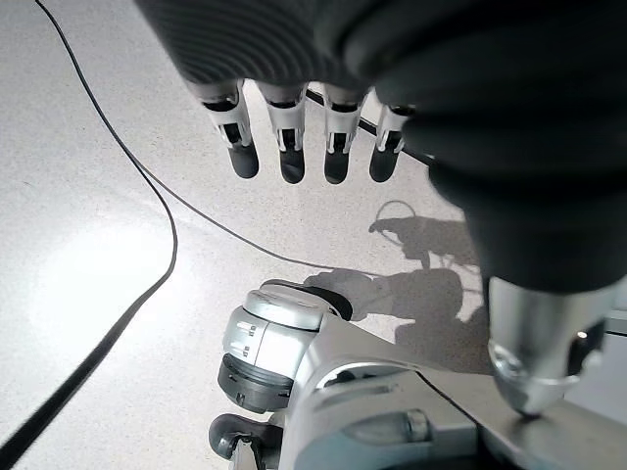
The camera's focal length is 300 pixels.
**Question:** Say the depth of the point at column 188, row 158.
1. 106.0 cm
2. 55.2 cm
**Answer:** 2

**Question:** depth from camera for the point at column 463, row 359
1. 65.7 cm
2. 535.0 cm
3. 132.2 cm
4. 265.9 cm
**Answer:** 1

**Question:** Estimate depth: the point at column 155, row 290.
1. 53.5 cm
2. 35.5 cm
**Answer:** 1

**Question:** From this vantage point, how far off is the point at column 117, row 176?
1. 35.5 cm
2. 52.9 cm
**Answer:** 2

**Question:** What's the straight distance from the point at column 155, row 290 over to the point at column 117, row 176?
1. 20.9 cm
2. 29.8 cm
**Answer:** 1

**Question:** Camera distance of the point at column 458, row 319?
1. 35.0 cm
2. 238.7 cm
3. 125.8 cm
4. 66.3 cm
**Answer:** 4

